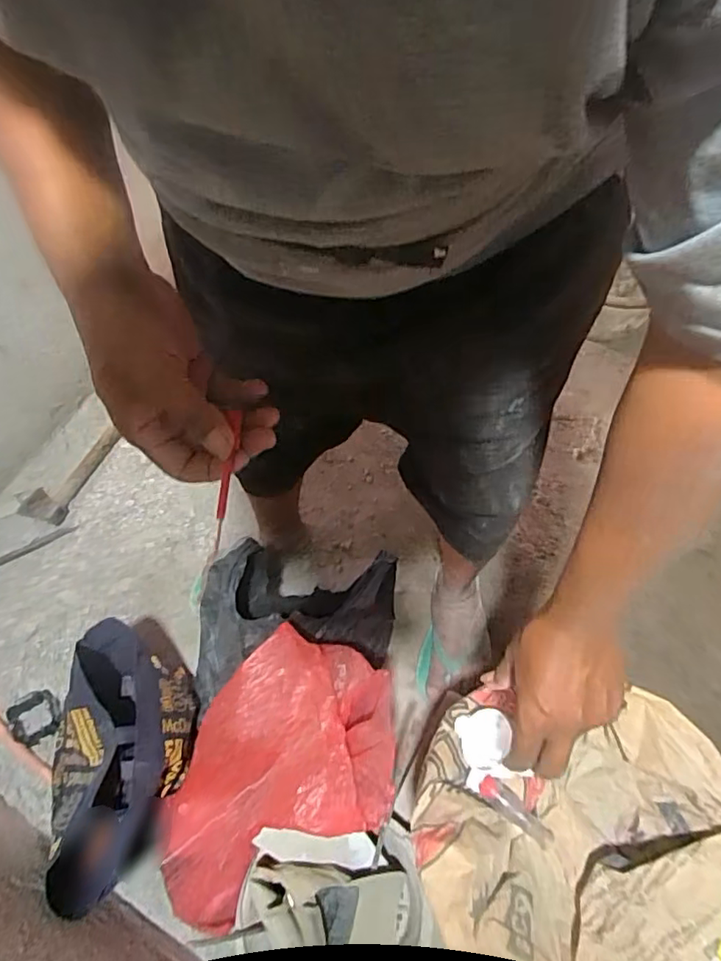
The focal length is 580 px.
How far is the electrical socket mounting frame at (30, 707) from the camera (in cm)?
100.6
